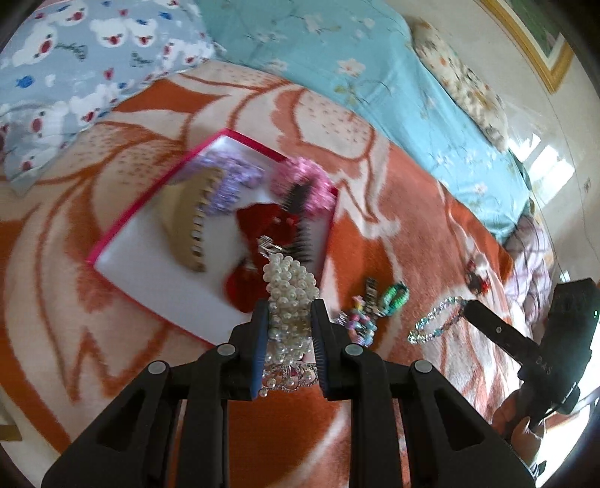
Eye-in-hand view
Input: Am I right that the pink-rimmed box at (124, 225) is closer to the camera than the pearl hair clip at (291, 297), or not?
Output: no
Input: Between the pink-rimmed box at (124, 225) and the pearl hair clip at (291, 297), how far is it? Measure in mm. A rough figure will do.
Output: 182 mm
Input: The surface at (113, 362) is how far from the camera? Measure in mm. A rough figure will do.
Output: 131 mm
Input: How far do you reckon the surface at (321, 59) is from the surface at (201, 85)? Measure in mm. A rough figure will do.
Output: 284 mm
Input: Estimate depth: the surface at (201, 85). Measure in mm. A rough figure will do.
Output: 389 mm
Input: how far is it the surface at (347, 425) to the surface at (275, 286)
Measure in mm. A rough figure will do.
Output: 199 mm
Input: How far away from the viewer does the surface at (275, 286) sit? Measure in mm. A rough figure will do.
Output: 129 mm
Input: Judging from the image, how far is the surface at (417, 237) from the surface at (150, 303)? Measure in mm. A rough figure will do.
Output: 489 mm
